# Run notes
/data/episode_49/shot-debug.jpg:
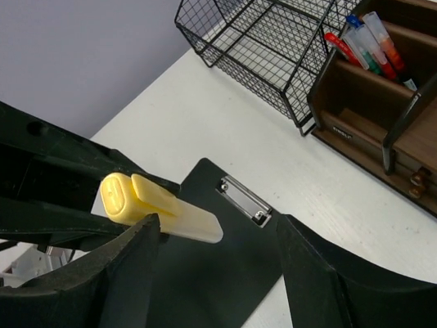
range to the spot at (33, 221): 0.161 metres
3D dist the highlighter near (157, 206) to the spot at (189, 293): 0.317 metres
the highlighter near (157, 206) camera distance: 0.151 metres
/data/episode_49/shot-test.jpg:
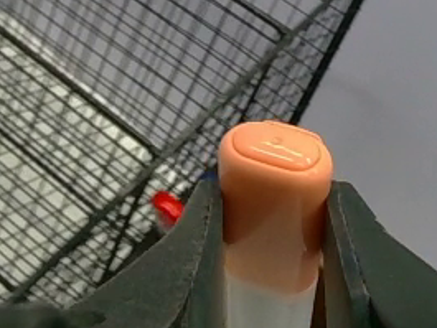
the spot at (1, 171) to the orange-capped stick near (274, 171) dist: 0.333 metres
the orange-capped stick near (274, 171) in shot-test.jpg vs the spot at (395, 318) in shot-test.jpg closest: The spot at (395, 318) in shot-test.jpg
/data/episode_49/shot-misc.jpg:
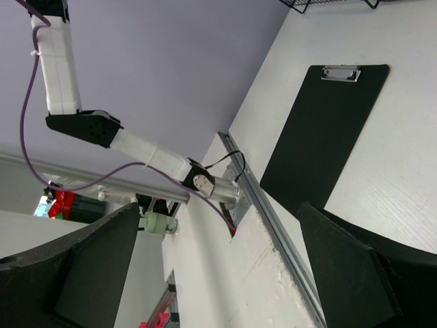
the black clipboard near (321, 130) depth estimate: 0.531 metres
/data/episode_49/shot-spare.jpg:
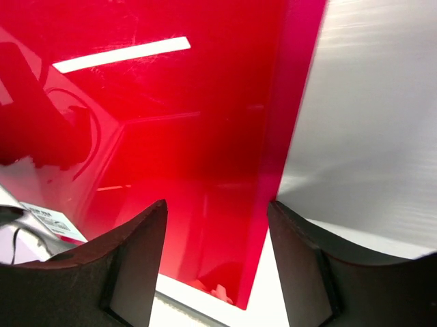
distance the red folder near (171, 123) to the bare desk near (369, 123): 0.094 metres
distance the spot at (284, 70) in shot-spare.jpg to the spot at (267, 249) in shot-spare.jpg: 0.123 metres
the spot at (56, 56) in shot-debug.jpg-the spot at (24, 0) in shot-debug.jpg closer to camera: The spot at (24, 0) in shot-debug.jpg
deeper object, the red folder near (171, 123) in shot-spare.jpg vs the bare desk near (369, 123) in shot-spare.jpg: The red folder
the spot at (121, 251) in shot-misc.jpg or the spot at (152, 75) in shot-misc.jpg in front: The spot at (121, 251) in shot-misc.jpg
